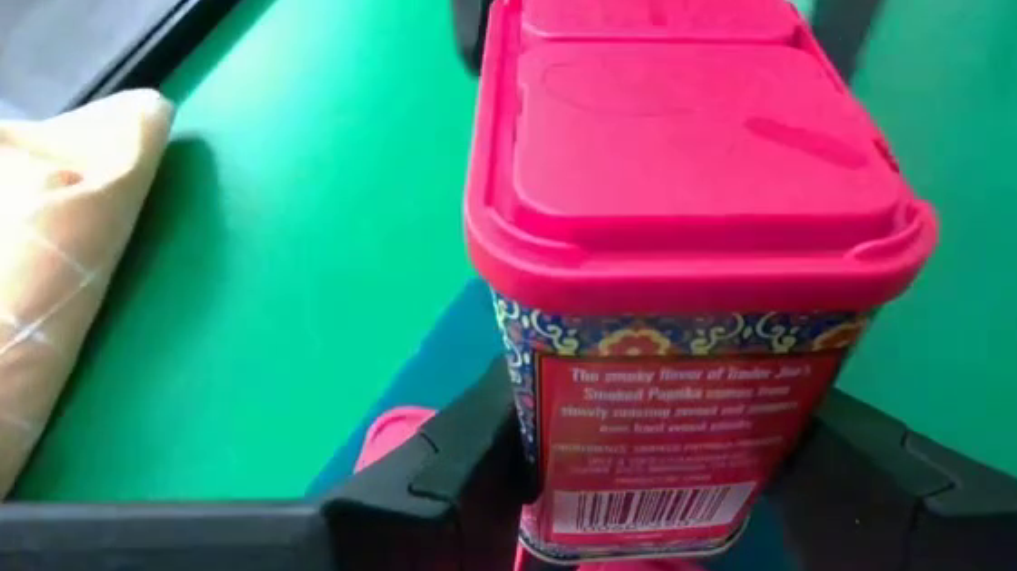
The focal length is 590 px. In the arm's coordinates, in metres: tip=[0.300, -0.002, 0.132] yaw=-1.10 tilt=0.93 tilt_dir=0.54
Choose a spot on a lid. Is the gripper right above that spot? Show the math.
Lid: at (686, 187)
Going straight down, the gripper lands at: (639, 386)
Offset right in the picture ≈ 0.004 m
Offset up in the picture ≈ -0.007 m, ignoring height (the point only appears above the landing spot because of the viewpoint)
Picture right, in the arm's axes = (cos(yaw), sin(yaw)) = (cos(-1.10), sin(-1.10)) = (0.454, -0.891)
Picture up, in the arm's axes = (-sin(yaw), cos(yaw)) = (0.891, 0.454)
Move = offset right × picture right + offset up × picture up = 0.004 × (0.454, -0.891) + (-0.007) × (0.891, 0.454) = (-0.004, -0.007) m
New position = tip + move = (0.300, -0.002) + (-0.004, -0.007) = (0.296, -0.009) m
Length of the move = √((-0.004)² + (-0.007)²) = 0.008 m
Lined up (within 0.02 m)? 0.008 < 0.02, so yes
